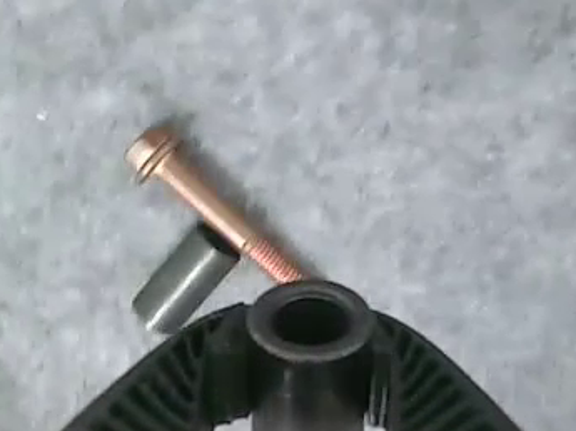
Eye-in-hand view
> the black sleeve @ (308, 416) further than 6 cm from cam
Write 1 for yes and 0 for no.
1
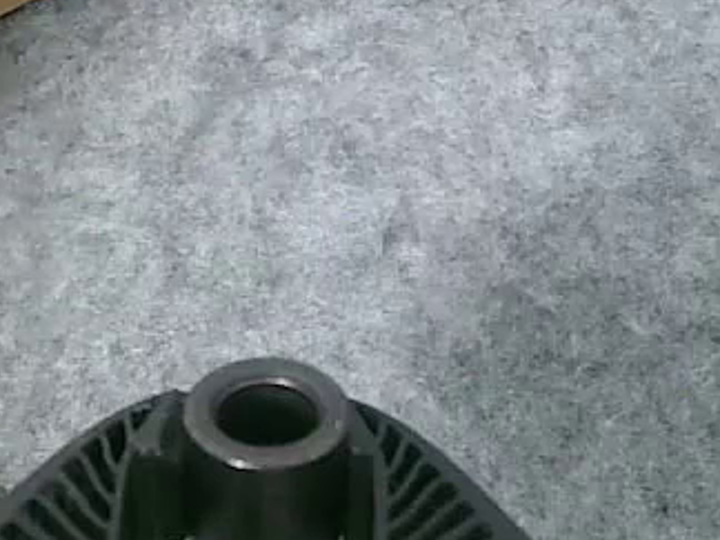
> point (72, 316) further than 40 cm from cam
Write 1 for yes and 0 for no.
0
